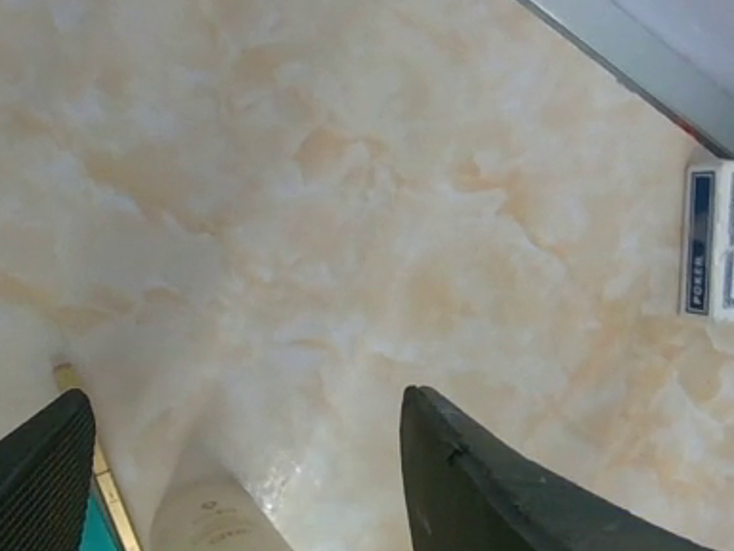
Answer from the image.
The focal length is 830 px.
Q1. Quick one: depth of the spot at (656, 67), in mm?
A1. 366

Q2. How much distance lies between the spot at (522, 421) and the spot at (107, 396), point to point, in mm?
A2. 170

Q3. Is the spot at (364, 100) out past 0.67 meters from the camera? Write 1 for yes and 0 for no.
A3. 0

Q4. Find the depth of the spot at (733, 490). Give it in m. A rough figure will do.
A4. 0.40

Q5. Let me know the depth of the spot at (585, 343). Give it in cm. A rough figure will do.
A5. 36

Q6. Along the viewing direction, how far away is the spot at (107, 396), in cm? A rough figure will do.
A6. 28

